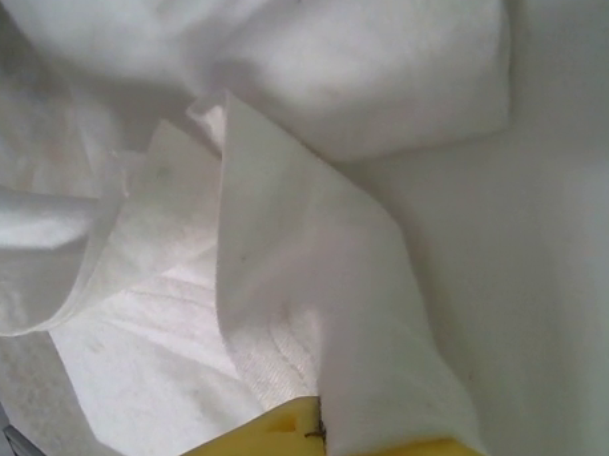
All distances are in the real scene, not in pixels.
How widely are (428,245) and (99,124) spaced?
0.15 meters

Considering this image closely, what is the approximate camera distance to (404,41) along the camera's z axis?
12.3 cm

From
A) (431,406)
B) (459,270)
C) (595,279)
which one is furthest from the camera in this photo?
(459,270)

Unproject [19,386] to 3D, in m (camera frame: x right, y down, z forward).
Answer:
(-0.301, 0.167, 0.561)

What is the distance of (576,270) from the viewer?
119 millimetres

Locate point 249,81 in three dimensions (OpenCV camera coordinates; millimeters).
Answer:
(-16, -44, 157)

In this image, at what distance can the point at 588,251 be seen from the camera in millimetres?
116

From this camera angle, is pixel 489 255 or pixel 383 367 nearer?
pixel 383 367

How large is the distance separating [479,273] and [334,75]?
0.07 metres

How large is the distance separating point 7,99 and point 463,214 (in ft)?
0.89

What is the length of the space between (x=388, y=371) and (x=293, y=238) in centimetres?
5.5

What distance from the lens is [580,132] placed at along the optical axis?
0.11 meters

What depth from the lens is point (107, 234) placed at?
0.555 ft

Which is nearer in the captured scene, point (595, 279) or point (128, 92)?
point (595, 279)

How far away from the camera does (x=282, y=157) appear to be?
0.14 m

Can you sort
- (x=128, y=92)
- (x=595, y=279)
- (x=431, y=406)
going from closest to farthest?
(x=431, y=406) < (x=595, y=279) < (x=128, y=92)

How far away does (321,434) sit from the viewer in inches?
3.05

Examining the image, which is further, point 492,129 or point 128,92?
point 128,92

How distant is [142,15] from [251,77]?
50 mm

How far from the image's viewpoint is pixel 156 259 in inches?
7.00

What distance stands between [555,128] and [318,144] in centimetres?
6.4

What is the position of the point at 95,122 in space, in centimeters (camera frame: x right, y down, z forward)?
(-8.6, -4.3, 21.9)

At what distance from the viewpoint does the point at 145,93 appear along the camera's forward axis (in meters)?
0.19
